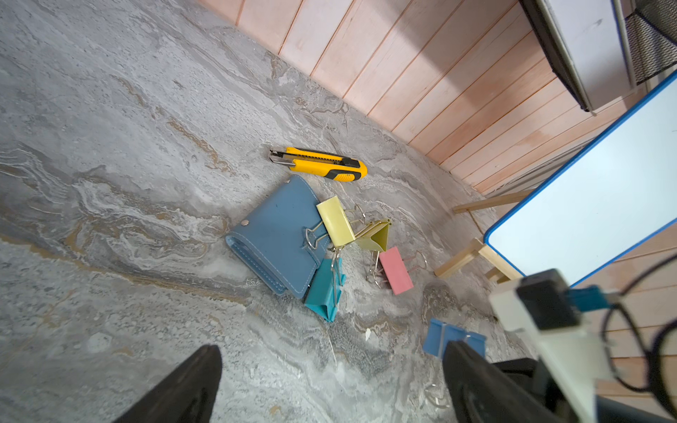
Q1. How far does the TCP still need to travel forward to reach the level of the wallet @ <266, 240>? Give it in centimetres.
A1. 10.8 cm

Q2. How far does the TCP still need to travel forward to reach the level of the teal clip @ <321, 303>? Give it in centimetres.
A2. 9.3 cm

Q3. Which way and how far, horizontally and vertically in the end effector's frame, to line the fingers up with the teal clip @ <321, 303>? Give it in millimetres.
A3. 10 mm to the left, 72 mm down

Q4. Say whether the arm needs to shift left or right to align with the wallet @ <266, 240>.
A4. left

